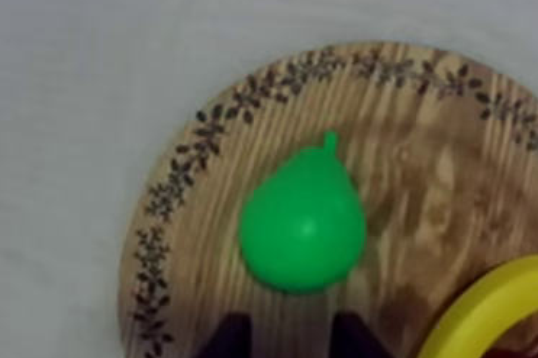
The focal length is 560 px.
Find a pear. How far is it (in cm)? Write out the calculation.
Location: (302, 218)
Endpoints: (239, 241), (359, 198)
Apparent span = √((359 − 239)² + (241 − 198)²) = 127 px
True span ≈ 6.9 cm
Distance from the camera = focal length × true span / apparent span = 560 × 6.9 / 127 = 30.4 cm
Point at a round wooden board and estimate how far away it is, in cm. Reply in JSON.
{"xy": [472, 168], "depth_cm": 33.9}
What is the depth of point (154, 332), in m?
0.352
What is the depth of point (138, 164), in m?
0.370
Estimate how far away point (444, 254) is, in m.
0.341
